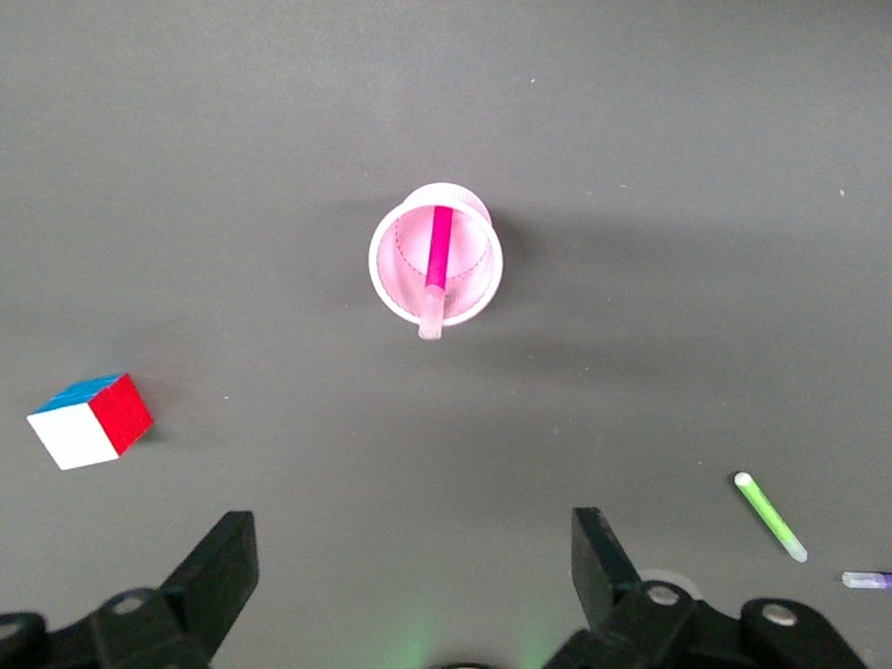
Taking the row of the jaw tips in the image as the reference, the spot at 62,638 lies below it.
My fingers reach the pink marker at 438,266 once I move 1 mm to the right, 95 mm up and 241 mm forward.
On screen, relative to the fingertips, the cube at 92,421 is higher.
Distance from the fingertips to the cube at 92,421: 439 mm.
